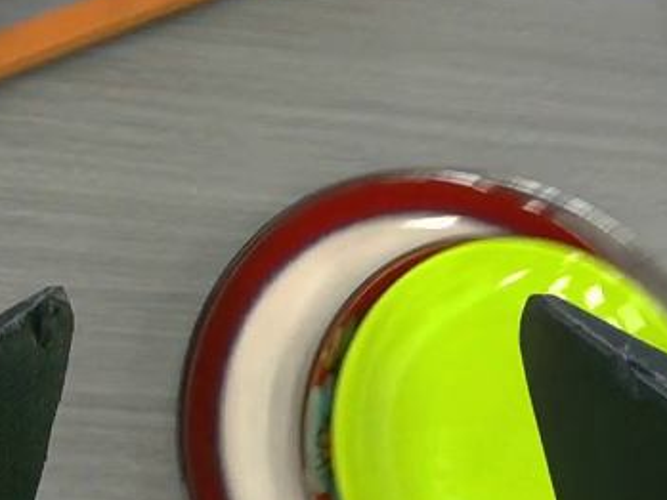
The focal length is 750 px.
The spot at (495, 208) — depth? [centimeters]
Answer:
31.2 centimetres
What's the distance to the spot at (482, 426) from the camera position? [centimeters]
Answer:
25.6 centimetres
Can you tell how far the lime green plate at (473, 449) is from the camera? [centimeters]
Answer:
25.3 centimetres
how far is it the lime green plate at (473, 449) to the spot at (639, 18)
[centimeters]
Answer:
28.3 centimetres
